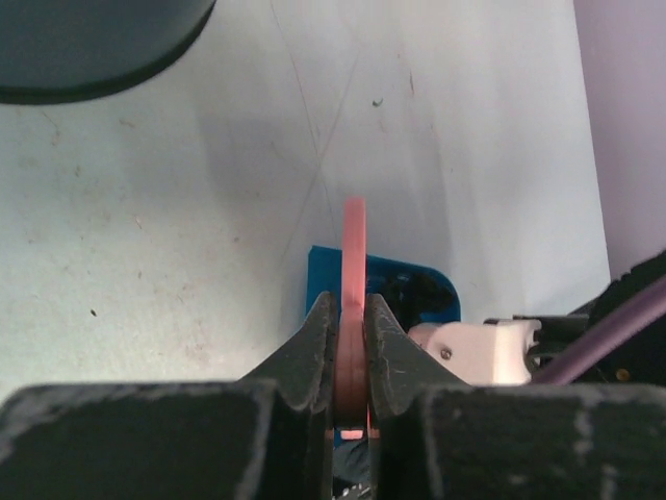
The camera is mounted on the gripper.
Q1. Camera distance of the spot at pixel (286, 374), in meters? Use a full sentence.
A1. From the viewpoint of this photo, the spot at pixel (286, 374) is 0.084m away.

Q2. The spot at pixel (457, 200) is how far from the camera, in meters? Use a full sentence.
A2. The spot at pixel (457, 200) lies at roughly 0.410m from the camera.

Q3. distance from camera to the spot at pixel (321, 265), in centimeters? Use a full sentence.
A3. The camera is separated from the spot at pixel (321, 265) by 31.2cm.

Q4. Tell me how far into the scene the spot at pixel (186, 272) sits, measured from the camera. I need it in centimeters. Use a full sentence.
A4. The spot at pixel (186, 272) sits 27.2cm from the camera.

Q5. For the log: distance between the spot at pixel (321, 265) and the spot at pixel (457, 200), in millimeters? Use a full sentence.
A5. The estimated distance from the spot at pixel (457, 200) to the spot at pixel (321, 265) is 168mm.

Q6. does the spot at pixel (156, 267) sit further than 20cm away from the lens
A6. yes

